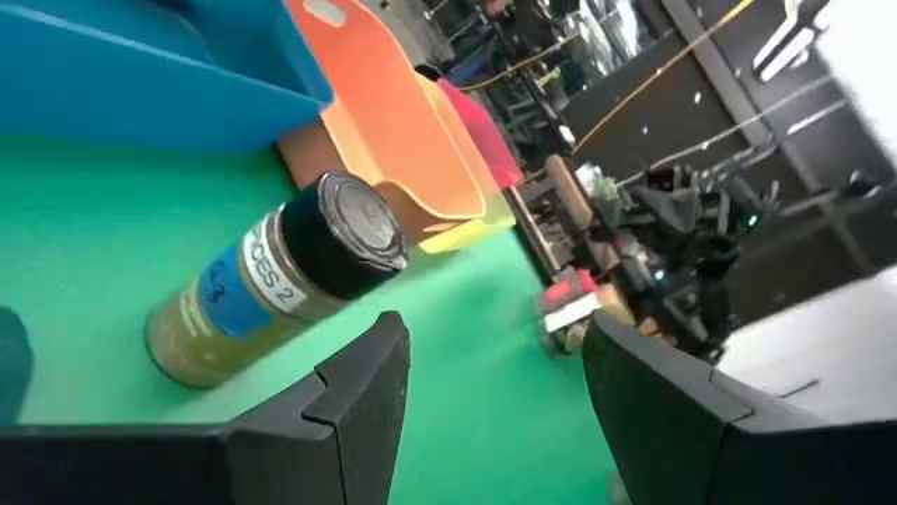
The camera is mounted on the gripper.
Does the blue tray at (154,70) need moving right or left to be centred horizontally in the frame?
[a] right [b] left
a
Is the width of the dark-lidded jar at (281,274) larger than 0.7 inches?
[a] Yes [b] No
a
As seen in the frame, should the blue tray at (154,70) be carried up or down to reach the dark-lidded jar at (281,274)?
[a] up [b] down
b
